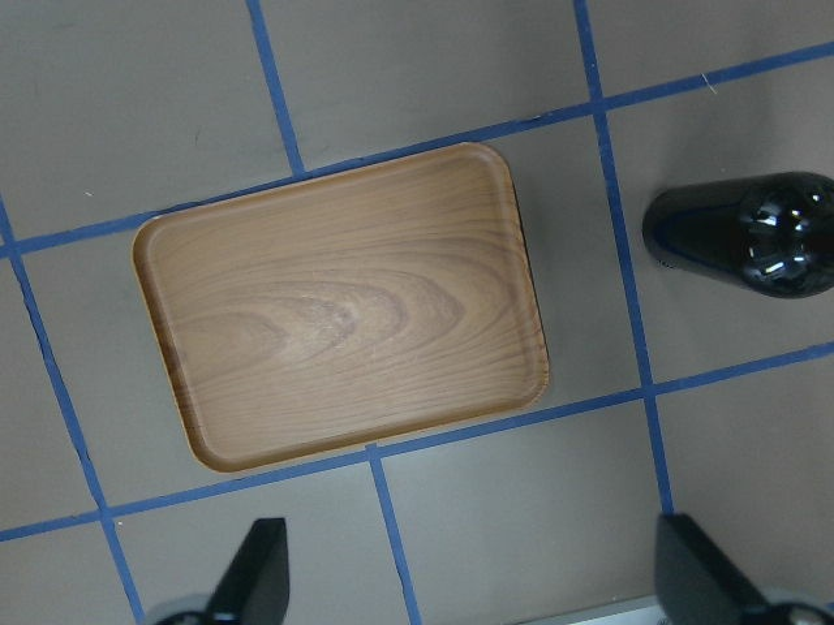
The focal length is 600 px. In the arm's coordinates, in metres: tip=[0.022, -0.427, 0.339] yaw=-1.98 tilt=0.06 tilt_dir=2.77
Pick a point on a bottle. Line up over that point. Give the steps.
Bottle: at (753, 233)
Going straight down, the gripper lands at: (434, 315)
Error right in the picture ≈ 0.179 m
Error up in the picture ≈ 0.071 m
Picture right, in the arm's axes = (cos(yaw), sin(yaw)) = (cos(-1.98), sin(-1.98)) = (-0.398, -0.917)
Picture up, in the arm's axes = (-sin(yaw), cos(yaw)) = (0.917, -0.398)
Move = error right × picture right + error up × picture up = 0.179 × (-0.398, -0.917) + 0.071 × (0.917, -0.398) = (-0.006, -0.192) m
Target = tip + move = (0.022, -0.427) + (-0.006, -0.192) = (0.016, -0.619) m
Length of the move = √((-0.006)² + (-0.192)²) = 0.192 m
Lined up already (within 0.02 m)? 0.192 ≥ 0.02, so no
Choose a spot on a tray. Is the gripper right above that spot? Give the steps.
Tray: at (352, 306)
Going straight down, the gripper lands at: (434, 315)
Error right in the picture ≈ -0.068 m
Error up in the picture ≈ 0.008 m
Picture right, in the arm's axes = (cos(yaw), sin(yaw)) = (cos(-1.98), sin(-1.98)) = (-0.398, -0.917)
Picture up, in the arm's axes = (-sin(yaw), cos(yaw)) = (0.917, -0.398)
Move = error right × picture right + error up × picture up = -0.068 × (-0.398, -0.917) + 0.008 × (0.917, -0.398) = (0.034, 0.059) m
Target = tip + move = (0.022, -0.427) + (0.034, 0.059) = (0.056, -0.368) m
Length of the move = √(0.034² + 0.059²) = 0.068 m
Lined up (within 0.02 m)? 0.068 ≥ 0.02, so no
